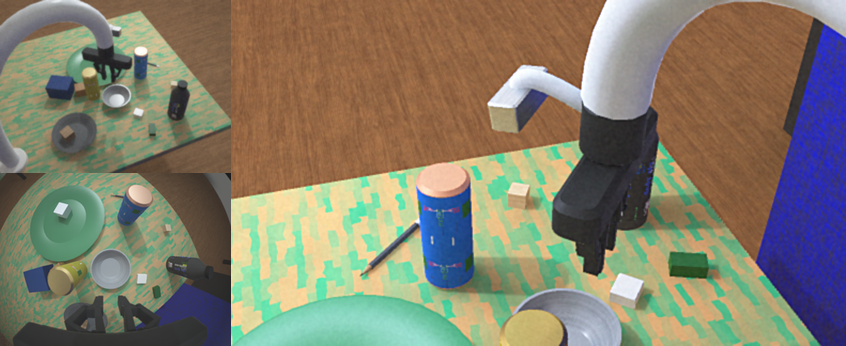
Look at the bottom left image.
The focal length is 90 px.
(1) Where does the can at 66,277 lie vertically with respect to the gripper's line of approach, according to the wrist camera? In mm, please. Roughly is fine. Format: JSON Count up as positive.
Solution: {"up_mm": 31}
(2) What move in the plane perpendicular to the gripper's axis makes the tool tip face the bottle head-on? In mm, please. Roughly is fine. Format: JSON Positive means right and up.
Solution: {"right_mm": 200, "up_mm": 43}
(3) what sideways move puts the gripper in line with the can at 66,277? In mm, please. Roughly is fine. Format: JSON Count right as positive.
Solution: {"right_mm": -70}
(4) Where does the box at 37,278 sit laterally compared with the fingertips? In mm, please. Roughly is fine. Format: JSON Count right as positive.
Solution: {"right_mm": -196}
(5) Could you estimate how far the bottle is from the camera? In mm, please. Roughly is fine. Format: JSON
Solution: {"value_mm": 172}
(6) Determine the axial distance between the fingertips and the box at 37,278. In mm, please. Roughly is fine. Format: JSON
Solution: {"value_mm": 86}
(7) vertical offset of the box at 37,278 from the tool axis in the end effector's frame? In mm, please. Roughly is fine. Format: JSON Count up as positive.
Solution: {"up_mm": 6}
